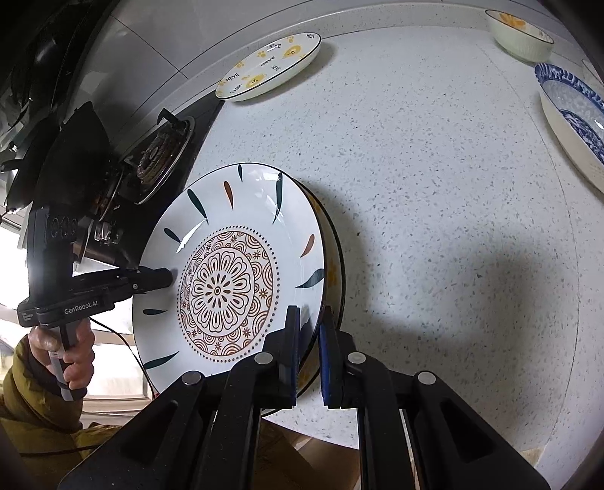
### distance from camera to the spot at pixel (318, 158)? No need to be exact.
Approximately 20cm.

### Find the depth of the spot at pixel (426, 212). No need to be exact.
Approximately 14cm.

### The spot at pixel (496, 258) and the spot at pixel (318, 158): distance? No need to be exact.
Approximately 17cm.

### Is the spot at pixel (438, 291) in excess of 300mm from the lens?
No.

